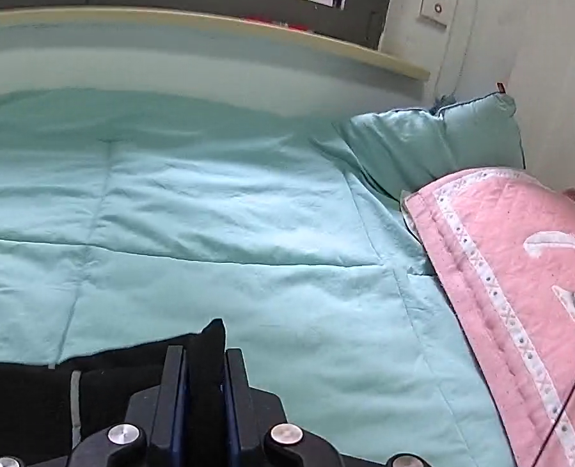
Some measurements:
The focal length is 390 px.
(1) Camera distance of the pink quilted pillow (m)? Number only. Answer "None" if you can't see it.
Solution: 0.366
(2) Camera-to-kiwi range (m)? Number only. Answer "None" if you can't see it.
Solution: None
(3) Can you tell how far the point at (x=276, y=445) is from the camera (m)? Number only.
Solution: 0.071
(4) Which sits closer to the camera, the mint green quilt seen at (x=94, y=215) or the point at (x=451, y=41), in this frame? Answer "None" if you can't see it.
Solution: mint green quilt seen at (x=94, y=215)
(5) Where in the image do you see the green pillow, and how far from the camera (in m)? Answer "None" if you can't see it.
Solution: (x=433, y=139), 0.562 metres
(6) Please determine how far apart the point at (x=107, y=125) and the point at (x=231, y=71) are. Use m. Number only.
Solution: 0.226
